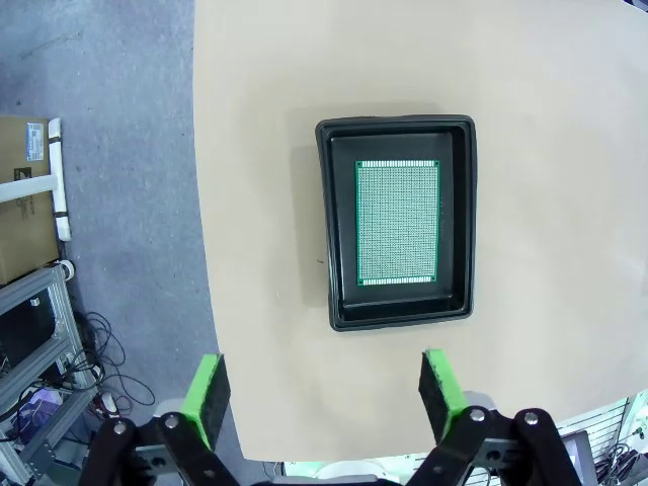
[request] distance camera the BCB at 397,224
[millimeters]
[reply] About 338 millimetres from the camera.
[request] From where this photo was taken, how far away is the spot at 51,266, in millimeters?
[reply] About 1139 millimetres.
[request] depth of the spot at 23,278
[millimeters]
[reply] Estimated at 964 millimetres.
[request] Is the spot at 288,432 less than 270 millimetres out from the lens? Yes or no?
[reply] No
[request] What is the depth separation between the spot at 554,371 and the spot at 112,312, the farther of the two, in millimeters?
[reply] Close to 929 millimetres.
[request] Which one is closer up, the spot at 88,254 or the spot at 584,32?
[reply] The nearer one is the spot at 584,32.
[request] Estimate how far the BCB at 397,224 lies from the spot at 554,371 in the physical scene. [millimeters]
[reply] Roughly 302 millimetres in a straight line.
